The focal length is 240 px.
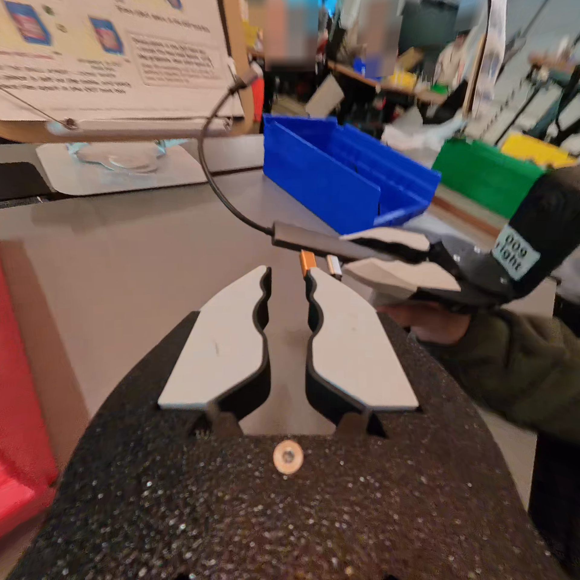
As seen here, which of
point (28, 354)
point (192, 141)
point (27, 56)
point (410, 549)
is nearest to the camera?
point (410, 549)

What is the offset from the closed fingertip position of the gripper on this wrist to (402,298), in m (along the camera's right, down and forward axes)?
(0.088, 0.017, 0.047)

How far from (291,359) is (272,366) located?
2.1cm

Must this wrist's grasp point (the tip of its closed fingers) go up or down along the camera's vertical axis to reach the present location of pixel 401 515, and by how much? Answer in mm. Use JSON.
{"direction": "down", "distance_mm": 49}

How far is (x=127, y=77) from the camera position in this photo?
27.5 centimetres

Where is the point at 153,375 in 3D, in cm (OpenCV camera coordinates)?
(-3.9, 2.4, 6.9)

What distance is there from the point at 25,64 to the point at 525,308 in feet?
2.276

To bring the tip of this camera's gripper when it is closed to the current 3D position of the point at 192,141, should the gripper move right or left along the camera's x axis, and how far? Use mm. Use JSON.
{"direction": "left", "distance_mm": 218}

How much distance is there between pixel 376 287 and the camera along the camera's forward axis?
186 mm

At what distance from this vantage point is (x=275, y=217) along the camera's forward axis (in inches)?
16.44

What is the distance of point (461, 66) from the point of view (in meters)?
3.891

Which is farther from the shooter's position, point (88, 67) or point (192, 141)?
point (192, 141)

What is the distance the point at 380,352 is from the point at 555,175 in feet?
0.664

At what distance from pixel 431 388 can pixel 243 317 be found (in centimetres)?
6.3

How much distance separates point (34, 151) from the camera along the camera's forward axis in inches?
15.00

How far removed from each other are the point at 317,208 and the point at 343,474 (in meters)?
0.436

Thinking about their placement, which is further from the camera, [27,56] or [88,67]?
[88,67]

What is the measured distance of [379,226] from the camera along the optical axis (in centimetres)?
38.7

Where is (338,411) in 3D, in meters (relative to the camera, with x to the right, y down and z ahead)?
(0.014, 0.035, 0.069)

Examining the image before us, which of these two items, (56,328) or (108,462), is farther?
(56,328)

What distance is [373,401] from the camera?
0.063m

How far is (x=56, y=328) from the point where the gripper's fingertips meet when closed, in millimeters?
222

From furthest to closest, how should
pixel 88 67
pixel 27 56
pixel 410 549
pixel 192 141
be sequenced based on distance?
pixel 192 141, pixel 88 67, pixel 27 56, pixel 410 549

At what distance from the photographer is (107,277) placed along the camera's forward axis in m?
0.261

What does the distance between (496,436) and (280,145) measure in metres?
0.507

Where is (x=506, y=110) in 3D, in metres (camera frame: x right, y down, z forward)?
(4.293, -3.573, 4.833)

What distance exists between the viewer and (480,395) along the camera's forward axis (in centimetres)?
25.4
